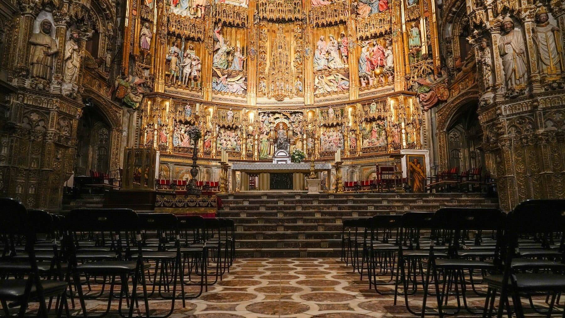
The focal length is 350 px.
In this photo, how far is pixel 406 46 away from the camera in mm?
16547

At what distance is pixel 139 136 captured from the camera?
15570 millimetres

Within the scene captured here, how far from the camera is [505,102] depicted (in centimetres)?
991

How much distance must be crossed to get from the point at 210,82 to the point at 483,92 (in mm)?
12236

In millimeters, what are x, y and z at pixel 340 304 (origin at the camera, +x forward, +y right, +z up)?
(3400, 556, -1410)

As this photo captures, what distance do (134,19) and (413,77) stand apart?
12935 millimetres

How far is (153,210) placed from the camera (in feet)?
28.6

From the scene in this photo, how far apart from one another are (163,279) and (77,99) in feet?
30.4

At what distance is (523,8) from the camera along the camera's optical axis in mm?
9867

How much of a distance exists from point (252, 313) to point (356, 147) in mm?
14449

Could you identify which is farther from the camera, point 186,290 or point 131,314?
point 186,290

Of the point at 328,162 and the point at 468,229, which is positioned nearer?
the point at 468,229

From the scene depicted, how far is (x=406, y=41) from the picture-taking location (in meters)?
16.6

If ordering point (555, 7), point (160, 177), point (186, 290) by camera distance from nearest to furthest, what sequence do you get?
1. point (186, 290)
2. point (555, 7)
3. point (160, 177)

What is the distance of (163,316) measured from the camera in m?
2.97

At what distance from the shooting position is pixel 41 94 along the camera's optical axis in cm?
1034

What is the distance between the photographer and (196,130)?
35.8 feet

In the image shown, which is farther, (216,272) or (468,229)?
(216,272)

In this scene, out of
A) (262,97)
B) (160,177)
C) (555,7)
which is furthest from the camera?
(262,97)

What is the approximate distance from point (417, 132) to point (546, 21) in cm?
655

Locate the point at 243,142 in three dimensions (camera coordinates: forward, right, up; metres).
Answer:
(17.59, -1.97, 0.82)

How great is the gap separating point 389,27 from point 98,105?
44.8 ft

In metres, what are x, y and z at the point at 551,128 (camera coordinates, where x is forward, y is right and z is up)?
(9.02, 6.90, 0.79)
